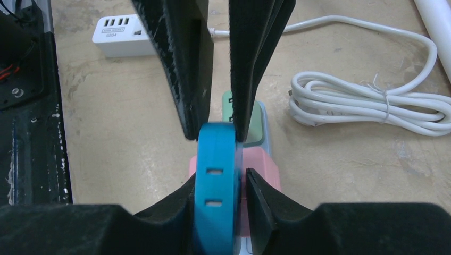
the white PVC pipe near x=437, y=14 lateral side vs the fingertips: Right.
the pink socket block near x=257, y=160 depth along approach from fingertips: 0.5 in.
